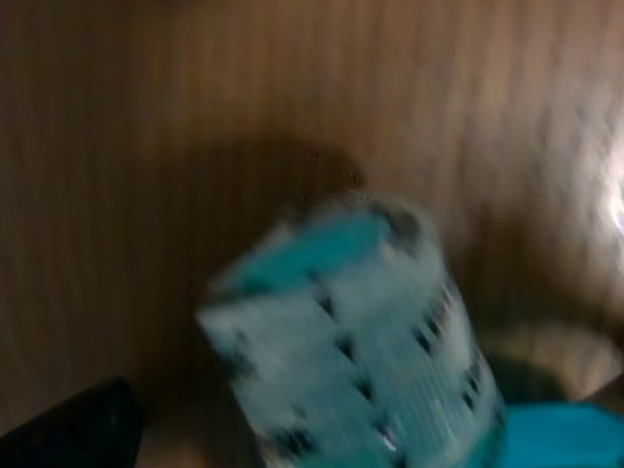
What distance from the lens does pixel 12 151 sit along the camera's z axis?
9.0 cm

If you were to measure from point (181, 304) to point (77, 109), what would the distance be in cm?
3.5

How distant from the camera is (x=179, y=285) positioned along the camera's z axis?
0.306 feet

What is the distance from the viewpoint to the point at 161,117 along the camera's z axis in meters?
0.09

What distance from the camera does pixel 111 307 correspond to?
3.80 inches

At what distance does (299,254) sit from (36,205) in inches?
1.96

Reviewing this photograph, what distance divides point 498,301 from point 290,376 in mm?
39

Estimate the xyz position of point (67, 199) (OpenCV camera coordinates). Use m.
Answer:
(-0.039, -0.006, 0.091)

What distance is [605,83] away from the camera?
72mm

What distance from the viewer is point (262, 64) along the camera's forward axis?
3.14 inches

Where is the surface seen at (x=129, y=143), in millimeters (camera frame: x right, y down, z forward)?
(-28, -14, 87)

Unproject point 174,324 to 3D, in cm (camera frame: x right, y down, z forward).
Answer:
(-2.3, 1.6, 9.6)

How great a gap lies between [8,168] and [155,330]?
0.04 metres

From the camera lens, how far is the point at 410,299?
65 millimetres

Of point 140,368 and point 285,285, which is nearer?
point 285,285

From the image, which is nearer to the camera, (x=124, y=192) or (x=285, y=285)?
(x=285, y=285)

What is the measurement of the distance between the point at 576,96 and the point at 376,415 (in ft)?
0.18

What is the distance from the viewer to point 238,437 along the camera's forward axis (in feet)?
0.33

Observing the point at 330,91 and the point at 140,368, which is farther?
the point at 140,368

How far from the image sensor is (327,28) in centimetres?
7.7
